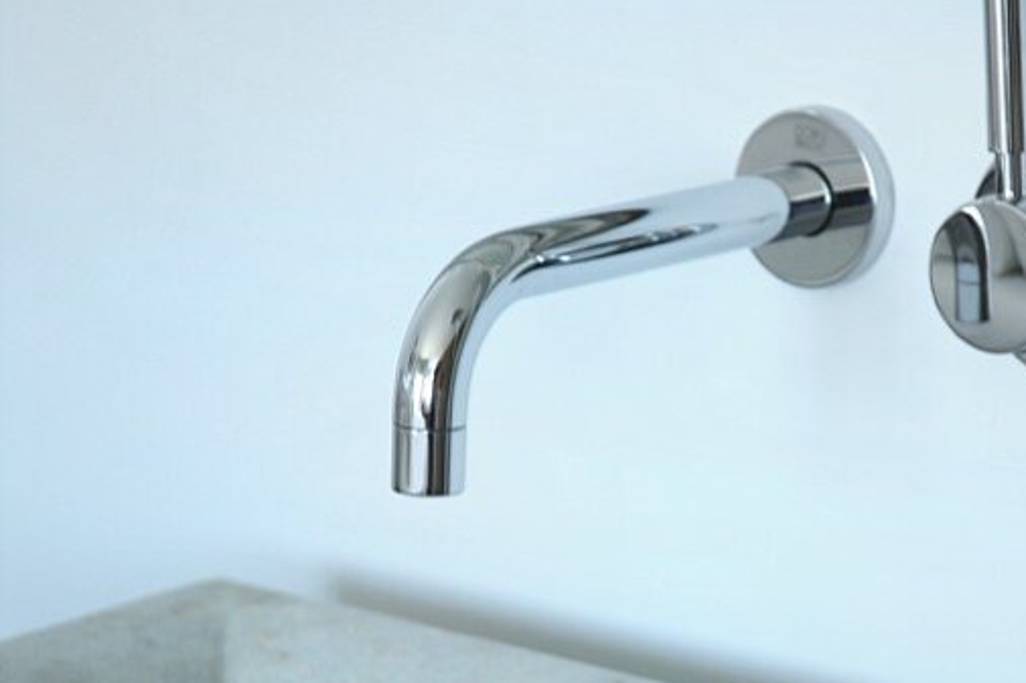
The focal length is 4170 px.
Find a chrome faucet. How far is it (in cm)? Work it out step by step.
Location: (759, 211)
Endpoints: (394, 390), (881, 150)
Apparent span = √((881 − 394)² + (390 − 150)²) = 543 px
Physical span ≈ 14.1 cm
Depth = focal length × physical span ÷ apparent span = 4170 × 14.1 ÷ 543 = 108.3 cm
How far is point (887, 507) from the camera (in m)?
1.175
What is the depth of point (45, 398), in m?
1.359
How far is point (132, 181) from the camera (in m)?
1.316
